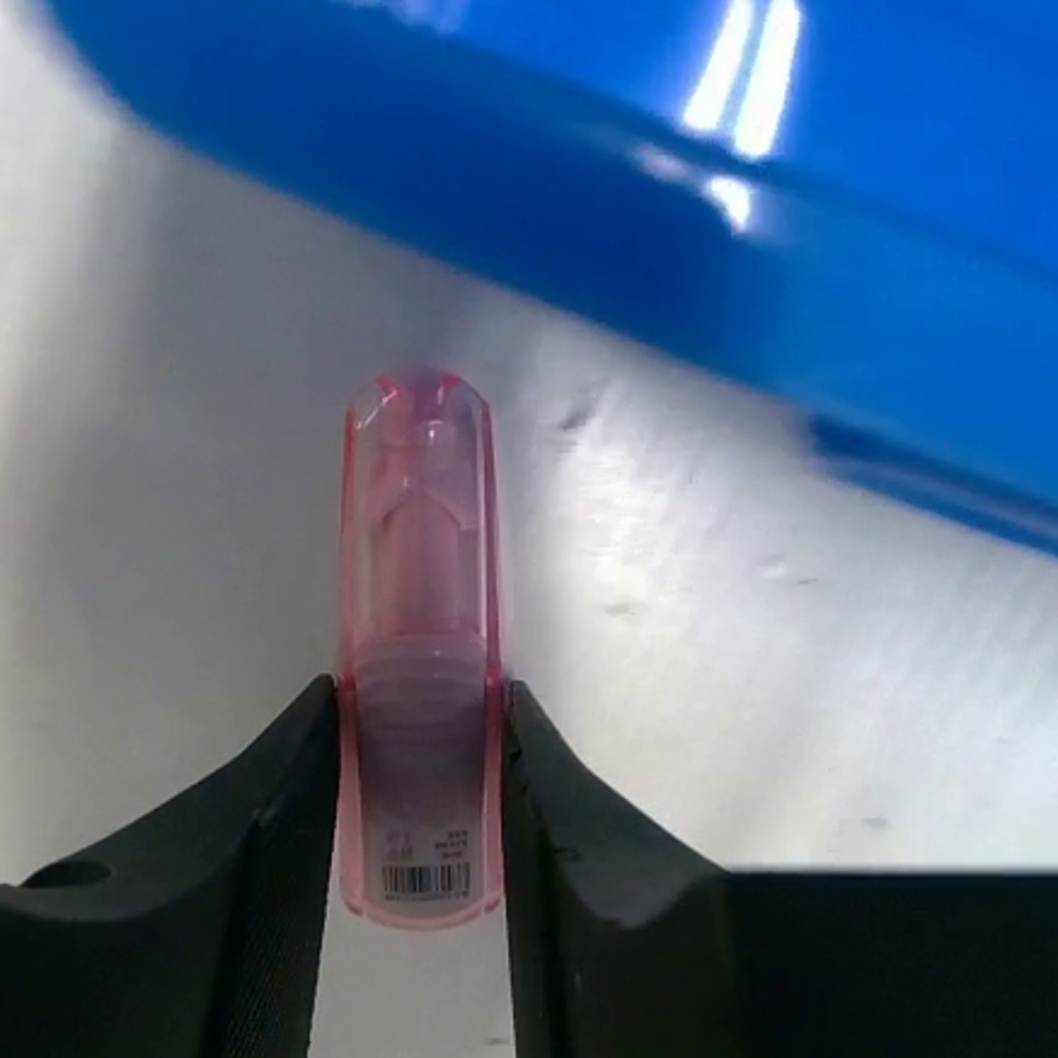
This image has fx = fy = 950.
Does the pale pink tube have a width larger than 0.5 inches? True or false? -> true
Actual length of the pale pink tube, please. In inches, please. Reply in plain English. -> Lengthwise, the pale pink tube comes in at around 3 inches.
